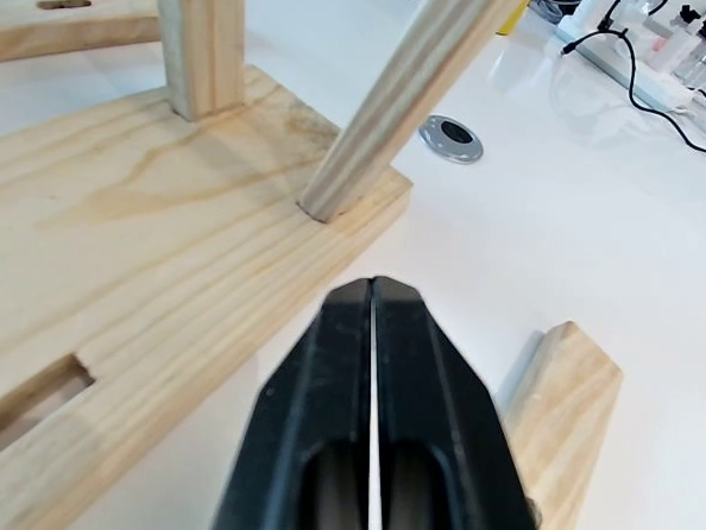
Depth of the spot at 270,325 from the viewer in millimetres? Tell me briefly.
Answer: I'd estimate 145 mm.
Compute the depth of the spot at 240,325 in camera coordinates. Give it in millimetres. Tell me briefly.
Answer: Somewhere near 132 mm.
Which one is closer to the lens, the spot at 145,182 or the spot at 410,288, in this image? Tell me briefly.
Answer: It looks like the spot at 410,288 is nearer.
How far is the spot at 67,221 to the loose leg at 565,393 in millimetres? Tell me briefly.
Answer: It's about 216 mm.
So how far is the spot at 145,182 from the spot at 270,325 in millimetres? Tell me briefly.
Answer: About 82 mm apart.
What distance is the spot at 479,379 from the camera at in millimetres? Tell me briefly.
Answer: Estimated at 65 mm.
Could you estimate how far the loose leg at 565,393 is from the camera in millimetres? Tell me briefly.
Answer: 159 mm.
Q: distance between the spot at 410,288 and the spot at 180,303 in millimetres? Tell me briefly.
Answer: Roughly 88 mm in a straight line.
